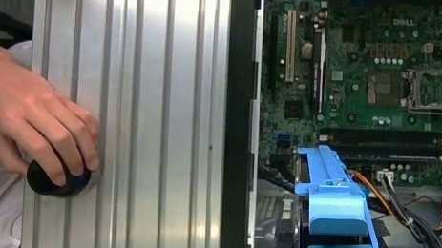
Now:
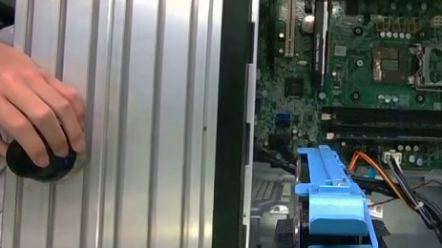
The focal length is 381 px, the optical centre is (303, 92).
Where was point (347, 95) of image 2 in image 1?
[344, 117]
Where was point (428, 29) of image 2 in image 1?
[419, 55]
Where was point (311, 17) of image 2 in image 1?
[310, 44]
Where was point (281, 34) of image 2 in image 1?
[282, 60]
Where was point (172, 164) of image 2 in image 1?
[180, 180]
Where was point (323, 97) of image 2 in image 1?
[321, 119]
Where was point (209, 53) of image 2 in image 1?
[214, 76]
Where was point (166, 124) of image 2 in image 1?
[174, 143]
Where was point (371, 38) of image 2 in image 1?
[366, 64]
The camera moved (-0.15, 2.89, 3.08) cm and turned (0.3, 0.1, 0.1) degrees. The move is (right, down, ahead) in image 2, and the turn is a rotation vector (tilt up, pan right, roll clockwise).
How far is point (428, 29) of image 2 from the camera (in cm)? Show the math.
Match in image 1: (419, 55)
Lens distortion: small
Without the rotation = (419, 55) rotated by (-0.3, -0.1, -0.1) degrees = (418, 57)
Shift in y = 57 - 29 = 28 px
Pixels from centre = 57 - 92 = -35 px
Depth = (focal length · move down - pixels from centre · move ahead) / shift = (381 · 2.89 - (-35) · 3.08) / 28 = (1101.09 - (-107.8)) / 28 = 1208.89 / 28 = 43.2 cm
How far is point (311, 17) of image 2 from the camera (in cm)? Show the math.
Match in image 1: (310, 44)
Lens distortion: small
Without the rotation = (310, 44) rotated by (-0.3, -0.1, -0.1) degrees = (309, 46)
Shift in y = 46 - 17 = 29 px
Pixels from centre = 46 - 92 = -46 px
Depth = (focal length · move down - pixels from centre · move ahead) / shift = (381 · 2.89 - (-46) · 3.08) / 29 = (1101.09 - (-141.68)) / 29 = 1242.77 / 29 = 42.9 cm
